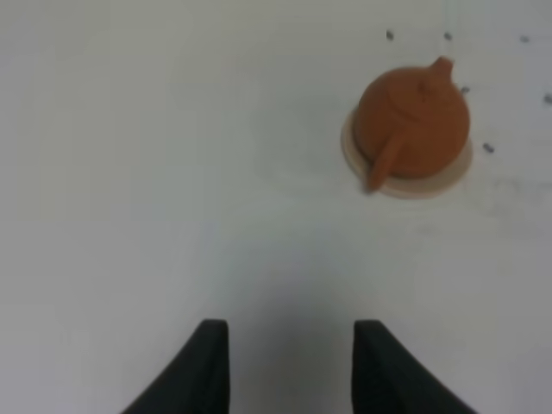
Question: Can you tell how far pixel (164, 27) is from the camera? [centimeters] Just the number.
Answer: 54.2

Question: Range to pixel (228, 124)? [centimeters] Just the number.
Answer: 47.1

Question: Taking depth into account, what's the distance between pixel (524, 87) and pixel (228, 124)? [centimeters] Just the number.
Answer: 28.7

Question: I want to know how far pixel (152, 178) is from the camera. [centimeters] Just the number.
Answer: 43.6

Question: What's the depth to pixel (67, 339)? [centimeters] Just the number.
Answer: 36.0

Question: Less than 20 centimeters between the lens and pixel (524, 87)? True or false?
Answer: False.

